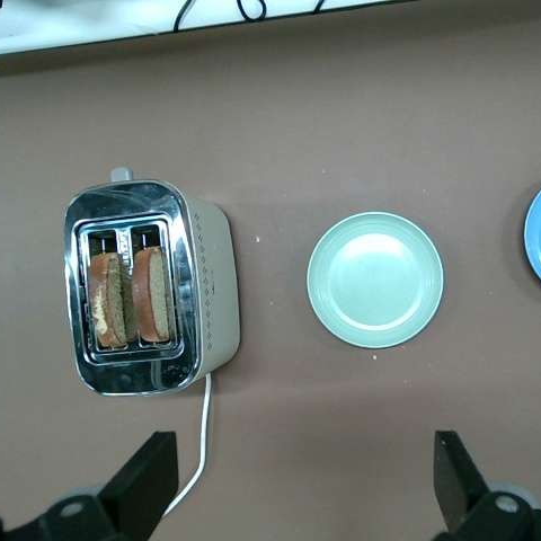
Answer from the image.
<question>In the hand cam, gripper up or down to aim squarely at the toaster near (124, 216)? Answer in JSON.</question>
<answer>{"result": "up"}</answer>
<question>Horizontal alignment with the slice near (104, 269) requires moving which way, left or right? Answer in JSON.</question>
<answer>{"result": "left"}</answer>
<question>what's the forward distance to the slice near (104, 269) from the fingertips along the gripper's axis
Report lengths in cm. Answer in JSON.</question>
<answer>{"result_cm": 30.3}</answer>
<question>The slice near (104, 269) relative to the end effector axis, up/down, as seen from the wrist camera (cm)? Answer in JSON. Use signs: + is down.</question>
<answer>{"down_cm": -4.2}</answer>
<question>How much lateral travel brings the tool tip in line with the toaster (cm)? Answer in JSON. Use signs: + is left.</question>
<answer>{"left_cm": 23.1}</answer>
